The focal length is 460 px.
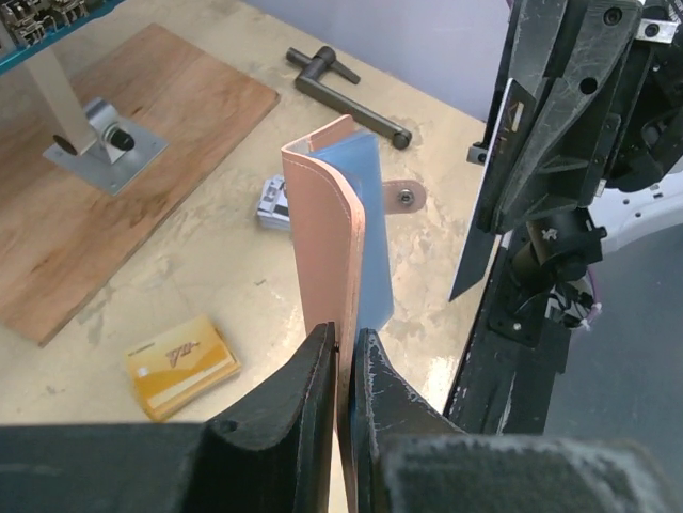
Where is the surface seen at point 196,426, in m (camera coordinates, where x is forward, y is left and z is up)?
(0.035, 0.011, -0.013)

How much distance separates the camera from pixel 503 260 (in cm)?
60.5

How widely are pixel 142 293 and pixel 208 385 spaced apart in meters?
0.14

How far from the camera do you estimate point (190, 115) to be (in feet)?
2.07

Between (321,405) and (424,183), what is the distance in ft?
1.98

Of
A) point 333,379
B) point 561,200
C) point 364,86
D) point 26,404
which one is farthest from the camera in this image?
point 364,86

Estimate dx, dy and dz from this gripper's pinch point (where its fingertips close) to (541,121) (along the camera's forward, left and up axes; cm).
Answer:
(5.4, -8.9, 8.7)

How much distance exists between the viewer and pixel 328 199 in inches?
5.24

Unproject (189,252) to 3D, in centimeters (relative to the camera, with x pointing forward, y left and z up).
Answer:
(54.9, 17.7, 0.4)

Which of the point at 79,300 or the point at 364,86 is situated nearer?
the point at 79,300

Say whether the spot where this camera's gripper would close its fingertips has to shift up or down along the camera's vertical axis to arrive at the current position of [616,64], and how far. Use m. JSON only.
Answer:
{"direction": "up", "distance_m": 0.116}

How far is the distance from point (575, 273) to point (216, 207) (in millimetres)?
432

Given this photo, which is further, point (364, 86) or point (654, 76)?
point (364, 86)

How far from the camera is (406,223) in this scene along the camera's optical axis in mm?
626

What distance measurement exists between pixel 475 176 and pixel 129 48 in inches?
20.94

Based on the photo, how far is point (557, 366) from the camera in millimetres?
555

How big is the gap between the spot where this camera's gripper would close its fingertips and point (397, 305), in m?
0.42

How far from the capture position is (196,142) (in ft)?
2.01

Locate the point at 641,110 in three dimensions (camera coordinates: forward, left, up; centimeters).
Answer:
(29.7, -20.4, 9.9)

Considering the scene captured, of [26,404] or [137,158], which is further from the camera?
[137,158]

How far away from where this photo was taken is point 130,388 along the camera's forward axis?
470 mm

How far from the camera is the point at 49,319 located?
0.48 m

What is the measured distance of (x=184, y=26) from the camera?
723 millimetres

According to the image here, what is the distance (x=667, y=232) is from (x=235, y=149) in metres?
0.68

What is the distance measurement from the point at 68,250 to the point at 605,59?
0.53 m

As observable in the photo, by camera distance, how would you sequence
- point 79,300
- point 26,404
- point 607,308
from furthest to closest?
point 607,308 > point 79,300 > point 26,404

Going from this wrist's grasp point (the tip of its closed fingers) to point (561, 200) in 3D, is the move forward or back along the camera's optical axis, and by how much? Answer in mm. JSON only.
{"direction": "forward", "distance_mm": 85}
